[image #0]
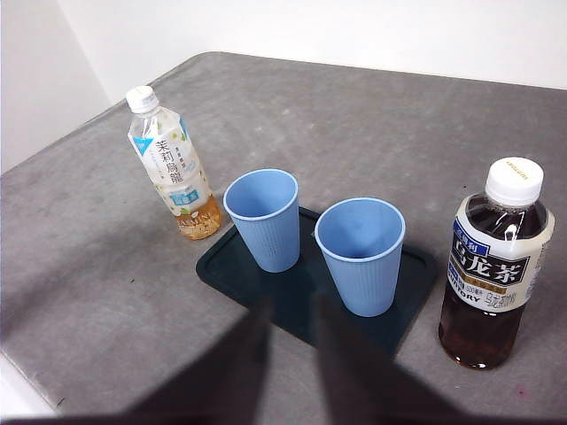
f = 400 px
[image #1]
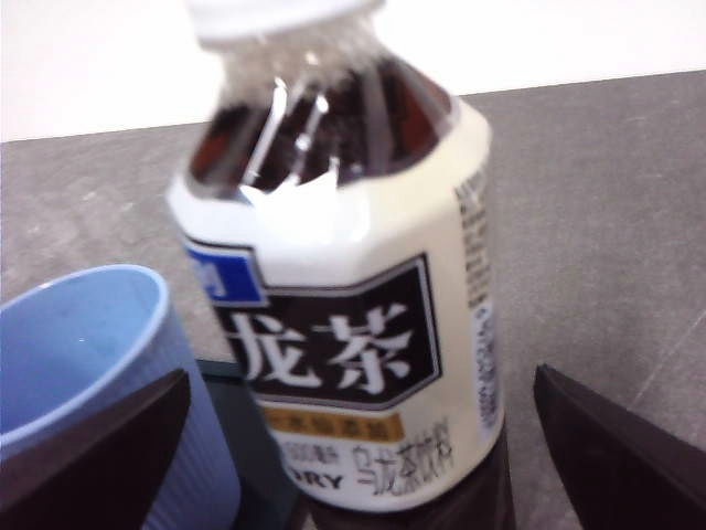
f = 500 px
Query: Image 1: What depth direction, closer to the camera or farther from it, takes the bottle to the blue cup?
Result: farther
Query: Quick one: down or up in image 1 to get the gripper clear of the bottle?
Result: down
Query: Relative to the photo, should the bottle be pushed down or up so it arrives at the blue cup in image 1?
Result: down
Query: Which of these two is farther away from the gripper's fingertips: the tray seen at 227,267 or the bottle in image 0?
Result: the tray
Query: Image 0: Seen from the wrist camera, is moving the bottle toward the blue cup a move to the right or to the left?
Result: left
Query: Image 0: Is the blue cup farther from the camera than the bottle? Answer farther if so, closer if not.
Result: farther
